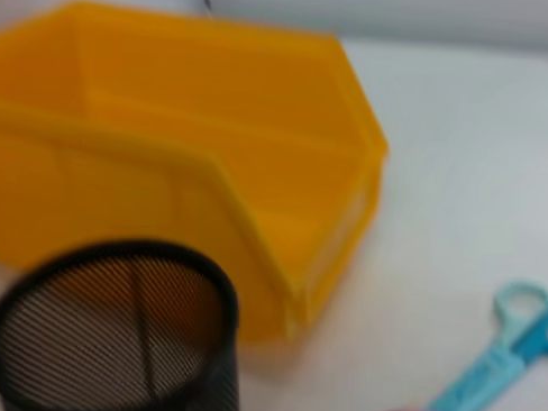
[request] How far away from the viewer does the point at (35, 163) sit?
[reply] approx. 0.333 m
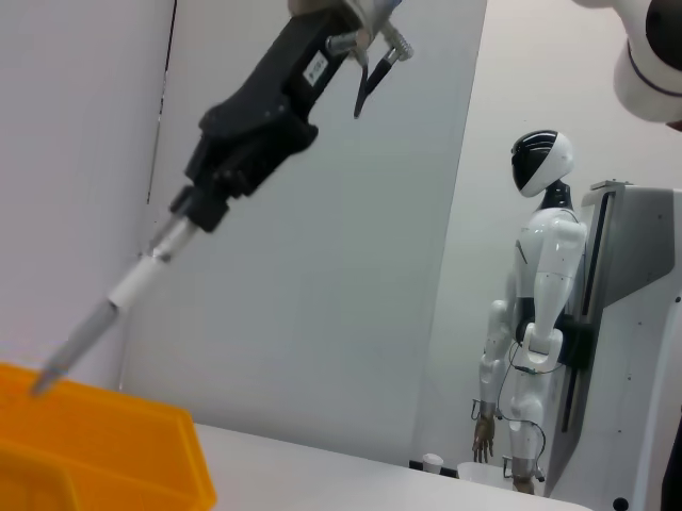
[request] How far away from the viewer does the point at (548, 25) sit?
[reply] approx. 2.517 m
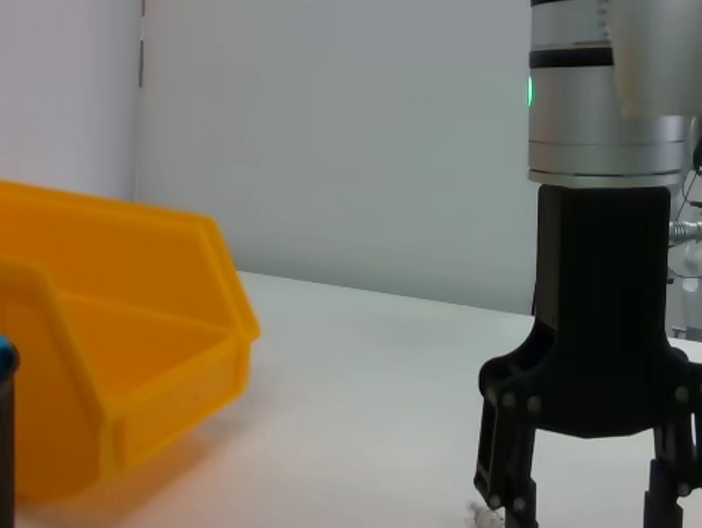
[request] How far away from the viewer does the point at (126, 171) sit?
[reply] approx. 0.891 m
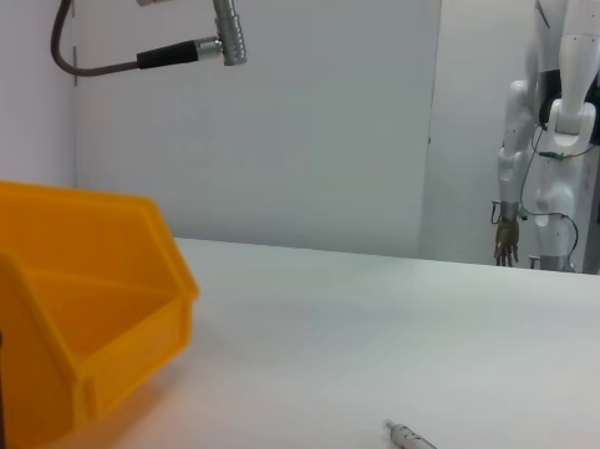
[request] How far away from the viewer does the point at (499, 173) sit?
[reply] approx. 2.319 m
